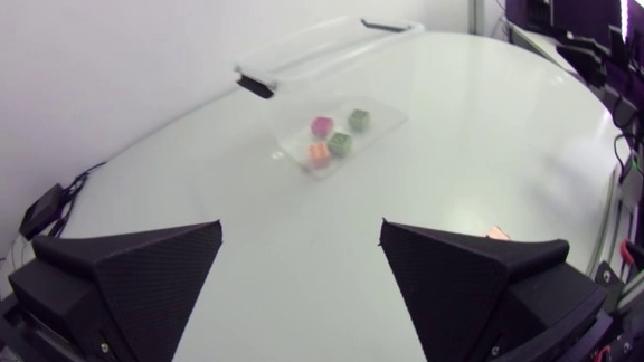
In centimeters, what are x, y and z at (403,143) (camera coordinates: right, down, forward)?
(14.1, -6.3, 41.9)

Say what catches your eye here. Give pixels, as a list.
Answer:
- container (322,81)

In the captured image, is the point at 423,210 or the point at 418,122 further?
the point at 418,122

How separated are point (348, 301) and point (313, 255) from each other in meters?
0.075

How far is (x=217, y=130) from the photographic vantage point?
55.4cm

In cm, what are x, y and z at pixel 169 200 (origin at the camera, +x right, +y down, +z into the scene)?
(-28.8, 4.2, 41.8)

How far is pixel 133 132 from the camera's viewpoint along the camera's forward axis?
58.7cm

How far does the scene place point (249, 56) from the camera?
35.6cm

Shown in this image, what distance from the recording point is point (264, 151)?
46.5 centimetres

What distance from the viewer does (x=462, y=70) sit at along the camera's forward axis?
571 mm

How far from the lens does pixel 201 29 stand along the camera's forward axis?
53.1 cm

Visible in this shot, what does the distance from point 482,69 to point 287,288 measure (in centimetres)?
72.5

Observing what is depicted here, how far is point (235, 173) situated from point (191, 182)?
9.6cm

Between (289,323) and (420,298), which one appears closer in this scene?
(420,298)

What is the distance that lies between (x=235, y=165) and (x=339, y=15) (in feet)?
2.056

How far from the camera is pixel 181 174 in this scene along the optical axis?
0.465m

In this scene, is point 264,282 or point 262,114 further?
point 262,114

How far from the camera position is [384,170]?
0.386m
